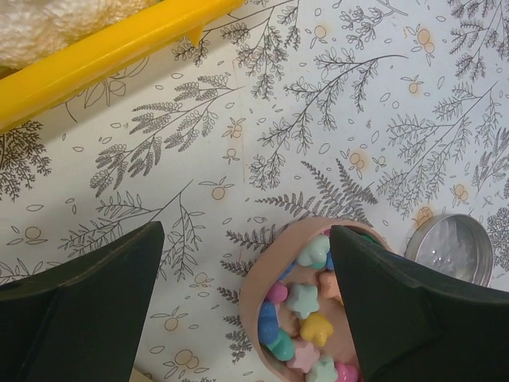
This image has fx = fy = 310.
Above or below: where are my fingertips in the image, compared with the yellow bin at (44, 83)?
Below
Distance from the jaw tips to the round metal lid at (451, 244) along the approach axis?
About 5.4 cm
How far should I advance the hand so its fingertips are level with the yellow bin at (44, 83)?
About 2.4 cm
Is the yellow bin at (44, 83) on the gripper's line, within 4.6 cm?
No
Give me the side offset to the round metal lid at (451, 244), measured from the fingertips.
17.3 cm to the right
